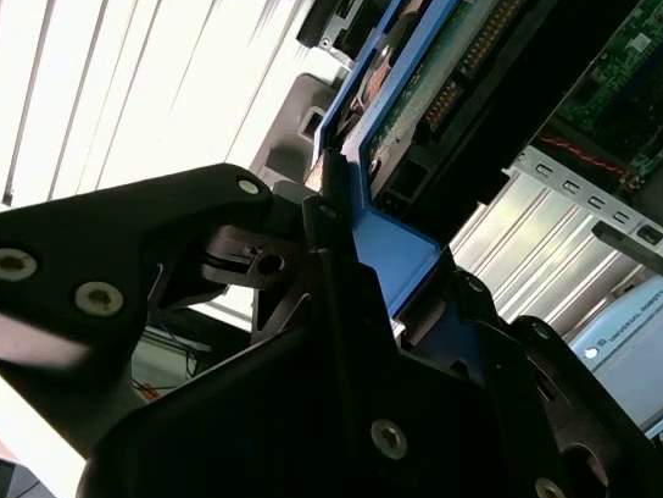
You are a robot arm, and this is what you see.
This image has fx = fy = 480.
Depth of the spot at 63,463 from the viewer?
around 64 millimeters
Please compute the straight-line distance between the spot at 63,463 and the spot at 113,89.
around 441 millimeters
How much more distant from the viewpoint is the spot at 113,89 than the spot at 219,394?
around 367 millimeters
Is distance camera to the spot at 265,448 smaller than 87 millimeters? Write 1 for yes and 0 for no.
1
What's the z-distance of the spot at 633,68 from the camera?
around 403 millimeters
